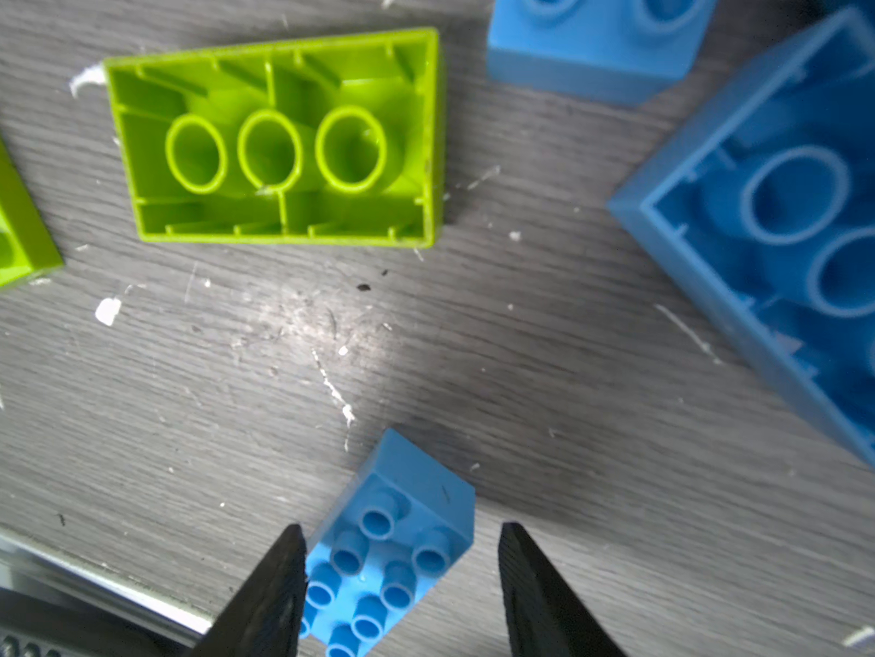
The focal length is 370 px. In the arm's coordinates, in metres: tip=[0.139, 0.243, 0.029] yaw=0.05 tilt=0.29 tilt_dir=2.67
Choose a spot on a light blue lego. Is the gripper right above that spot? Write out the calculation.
Light blue lego: at (608, 51)
Going straight down, the gripper lands at: (401, 541)
Error right in the picture ≈ 0.034 m
Error up in the picture ≈ 0.098 m
Picture right, in the arm's axes = (cos(yaw), sin(yaw)) = (cos(0.05), sin(0.05)) = (0.999, 0.050)
Picture up, in the arm's axes = (-sin(yaw), cos(yaw)) = (-0.050, 0.999)
Move = error right · picture right + error up · picture up = 0.034 · (0.999, 0.050) + 0.098 · (-0.050, 0.999) = (0.029, 0.100) m
Goal = tip + move = (0.139, 0.243) + (0.029, 0.100) = (0.168, 0.343) m
Length of the move = √(0.029² + 0.100²) = 0.104 m
Lined up (within 0.02 m)? 0.104 ≥ 0.02, so no
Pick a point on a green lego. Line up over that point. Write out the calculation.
Green lego: at (258, 144)
Going straight down, the gripper lands at: (401, 541)
Error right in the picture ≈ -0.028 m
Error up in the picture ≈ 0.087 m
Picture right, in the arm's axes = (cos(yaw), sin(yaw)) = (cos(0.05), sin(0.05)) = (0.999, 0.050)
Picture up, in the arm's axes = (-sin(yaw), cos(yaw)) = (-0.050, 0.999)
Move = error right · picture right + error up · picture up = -0.028 · (0.999, 0.050) + 0.087 · (-0.050, 0.999) = (-0.032, 0.086) m
Goal = tip + move = (0.139, 0.243) + (-0.032, 0.086) = (0.107, 0.329) m
Length of the move = √((-0.032)² + 0.086²) = 0.092 m
Already lined up (within 0.02 m)? 0.092 ≥ 0.02, so no
